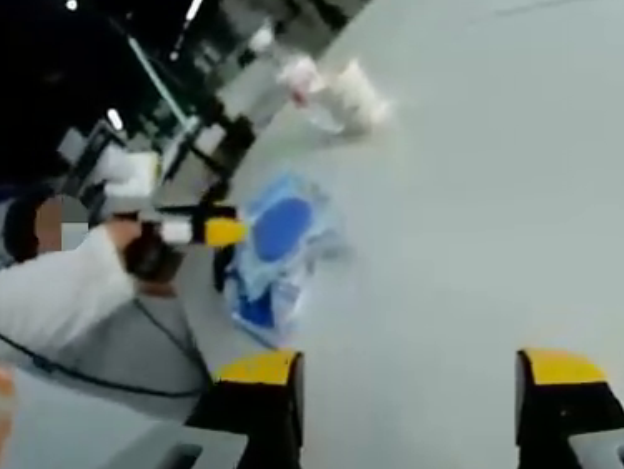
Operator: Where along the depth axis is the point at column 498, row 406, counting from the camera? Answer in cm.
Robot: 15.2 centimetres.
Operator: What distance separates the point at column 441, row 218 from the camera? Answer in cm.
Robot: 25.0 centimetres.
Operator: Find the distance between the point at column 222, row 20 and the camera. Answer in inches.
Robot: 151.5 inches.
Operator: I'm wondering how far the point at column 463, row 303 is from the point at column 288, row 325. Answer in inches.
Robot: 6.8 inches.
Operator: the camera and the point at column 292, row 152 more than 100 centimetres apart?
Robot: No.
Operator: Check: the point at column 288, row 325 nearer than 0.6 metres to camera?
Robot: Yes.
